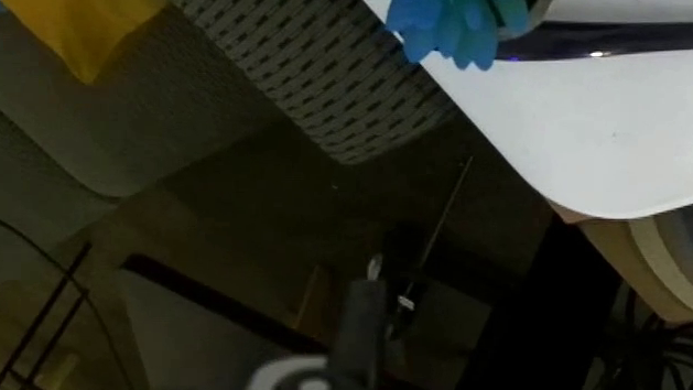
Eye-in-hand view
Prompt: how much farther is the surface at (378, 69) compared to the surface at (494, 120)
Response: about 117 mm

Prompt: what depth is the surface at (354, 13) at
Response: about 474 mm

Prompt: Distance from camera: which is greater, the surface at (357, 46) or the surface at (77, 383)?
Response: the surface at (77, 383)

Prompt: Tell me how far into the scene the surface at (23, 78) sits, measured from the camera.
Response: about 1103 mm

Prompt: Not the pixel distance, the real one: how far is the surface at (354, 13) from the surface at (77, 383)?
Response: about 2878 mm

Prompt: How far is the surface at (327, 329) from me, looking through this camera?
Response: about 1939 mm

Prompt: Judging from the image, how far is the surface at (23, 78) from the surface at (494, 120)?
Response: about 879 mm

